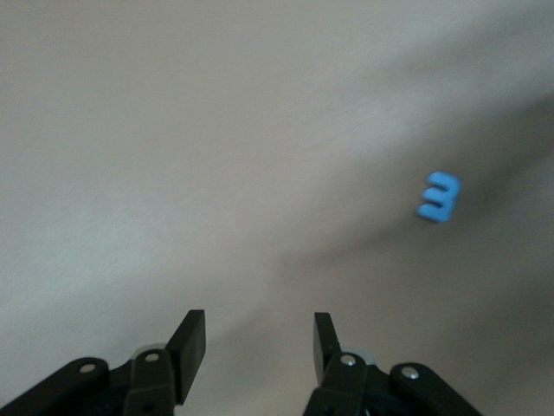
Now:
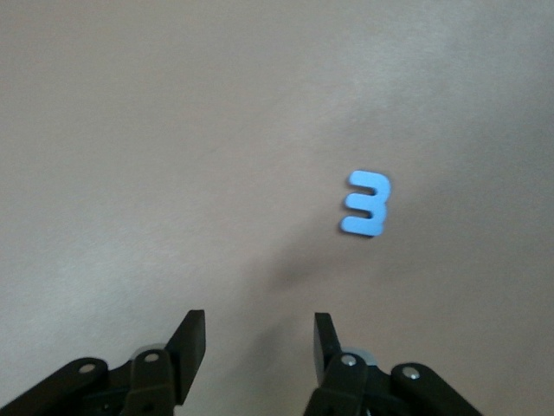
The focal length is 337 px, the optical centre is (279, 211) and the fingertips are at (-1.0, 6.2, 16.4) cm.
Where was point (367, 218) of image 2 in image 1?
[438, 207]
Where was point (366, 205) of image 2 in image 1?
[439, 198]
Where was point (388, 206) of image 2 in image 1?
[456, 200]
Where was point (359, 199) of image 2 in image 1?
[434, 194]
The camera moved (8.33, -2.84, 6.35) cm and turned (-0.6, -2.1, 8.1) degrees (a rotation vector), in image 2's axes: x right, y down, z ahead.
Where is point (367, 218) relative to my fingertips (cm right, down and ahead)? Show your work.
Same point in image 1: (438, 207)
Lens distortion: small
Corrected for the turn = (438, 207) rotated by (0.6, 2.1, -8.1) degrees = (451, 180)
Shift in x = 451 − 367 = 84 px
Pixels from centre = 451 − 279 = 172 px
Depth = (focal length × move right − pixels from centre × move ahead) / shift = (337 × 8.33 − 172 × 6.35) / 84 = (2807.21 − 1092.2) / 84 = 1715.01 / 84 = 20.4 cm
Right of the camera = (x − centre x) × depth / focal length = (367 − 279) × 20.4 / 337 = 5.3 cm
Down from the camera = (y − centre y) × depth / focal length = (218 − 211) × 20.4 / 337 = 0.4 cm
Offset = (right, down, depth) − fingertips = (5.3, 0.4, 20.4) − (-1.0, 6.2, 16.4) = (6.3, -5.8, 4.0) cm
Between the fingers? no
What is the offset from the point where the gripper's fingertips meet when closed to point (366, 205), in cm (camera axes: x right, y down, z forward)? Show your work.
Same point in image 1: (439, 198)
Lens distortion: small
Corrected for the turn = (439, 198) rotated by (0.6, 2.1, -8.1) degrees = (451, 170)
Shift in x = 451 − 366 = 85 px
Pixels from centre = 451 − 279 = 172 px
Depth = (focal length × move right − pixels from centre × move ahead) / shift = (337 × 8.33 − 172 × 6.35) / 85 = (2807.21 − 1092.2) / 85 = 1715.01 / 85 = 20.2 cm
Right of the camera = (x − centre x) × depth / focal length = (366 − 279) × 20.2 / 337 = 5.2 cm
Down from the camera = (y − centre y) × depth / focal length = (205 − 211) × 20.2 / 337 = -0.4 cm
Offset = (right, down, depth) − fingertips = (5.2, -0.4, 20.2) − (-1.0, 6.2, 16.4) = (6.2, -6.6, 3.8) cm
Between the fingers? no
